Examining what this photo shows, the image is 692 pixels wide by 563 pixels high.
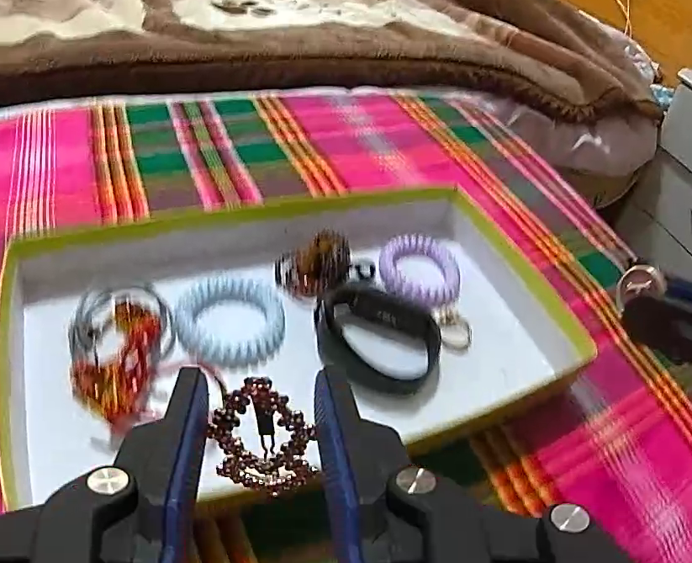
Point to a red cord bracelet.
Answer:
(121, 364)

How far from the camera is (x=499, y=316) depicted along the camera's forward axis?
0.304m

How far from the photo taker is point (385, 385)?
24.0cm

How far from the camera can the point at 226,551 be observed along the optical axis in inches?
7.01

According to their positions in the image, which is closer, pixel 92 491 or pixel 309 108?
pixel 92 491

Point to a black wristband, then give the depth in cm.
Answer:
(382, 342), 27.0 cm

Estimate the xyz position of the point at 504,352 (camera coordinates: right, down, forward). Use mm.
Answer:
(91, 40, 285)

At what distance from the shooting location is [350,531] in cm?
7.6

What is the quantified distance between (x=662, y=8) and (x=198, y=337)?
146.1cm

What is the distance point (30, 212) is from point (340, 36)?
0.612 metres

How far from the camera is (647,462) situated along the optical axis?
9.72 inches

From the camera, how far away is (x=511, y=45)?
93.2 centimetres

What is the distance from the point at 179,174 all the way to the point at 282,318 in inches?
5.86

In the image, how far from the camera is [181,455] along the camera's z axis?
0.286 ft

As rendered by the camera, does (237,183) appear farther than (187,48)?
No

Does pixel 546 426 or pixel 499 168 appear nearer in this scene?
pixel 546 426

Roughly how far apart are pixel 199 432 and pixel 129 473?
2.4 centimetres

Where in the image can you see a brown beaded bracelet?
[265,432]

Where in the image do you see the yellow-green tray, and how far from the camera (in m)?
[518,394], 0.222 m

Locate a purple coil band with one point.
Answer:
(420, 263)

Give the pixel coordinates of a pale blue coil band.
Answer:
(232, 319)

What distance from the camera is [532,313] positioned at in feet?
0.967

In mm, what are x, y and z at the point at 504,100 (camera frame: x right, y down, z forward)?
(240, -258, 706)
